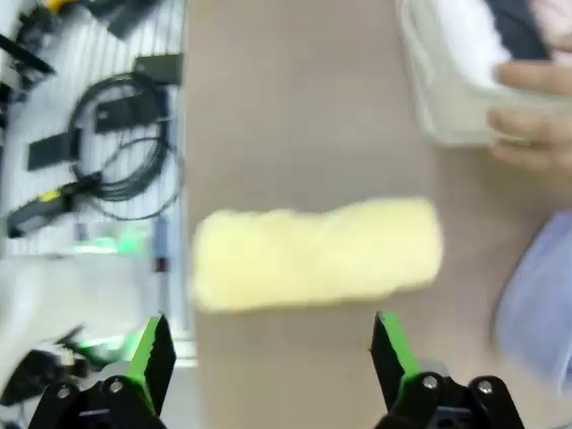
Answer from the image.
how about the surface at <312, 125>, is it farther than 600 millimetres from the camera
No.

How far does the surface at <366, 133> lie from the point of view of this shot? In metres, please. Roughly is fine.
0.40

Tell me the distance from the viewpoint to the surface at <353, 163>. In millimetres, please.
395

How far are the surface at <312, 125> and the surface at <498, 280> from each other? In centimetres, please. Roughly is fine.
27

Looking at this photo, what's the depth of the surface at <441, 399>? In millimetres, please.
88

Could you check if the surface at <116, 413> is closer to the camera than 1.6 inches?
No.

